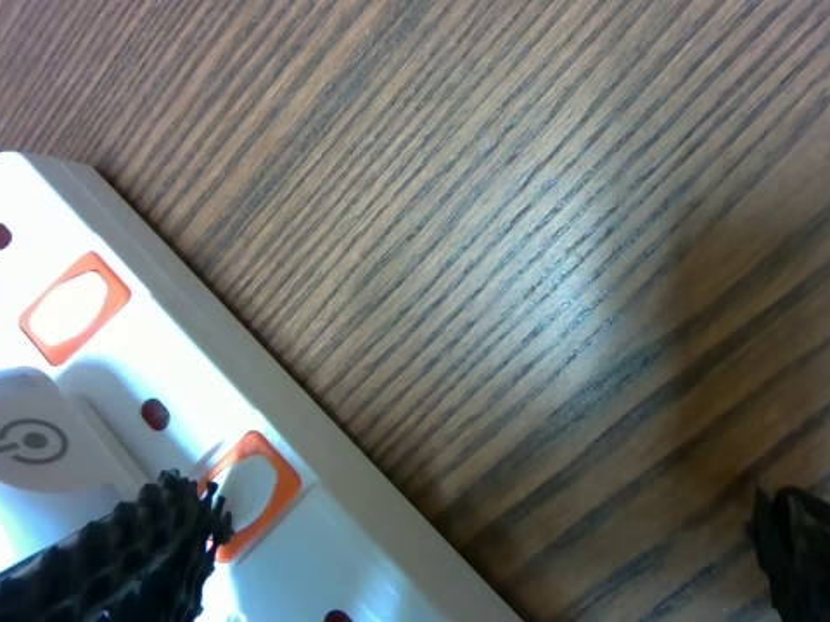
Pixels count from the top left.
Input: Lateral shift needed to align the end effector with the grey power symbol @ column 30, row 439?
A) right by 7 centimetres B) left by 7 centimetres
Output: B
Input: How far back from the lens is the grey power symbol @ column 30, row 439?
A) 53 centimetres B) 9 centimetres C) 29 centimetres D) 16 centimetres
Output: B
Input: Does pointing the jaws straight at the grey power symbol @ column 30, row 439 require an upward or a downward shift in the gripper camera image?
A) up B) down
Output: A
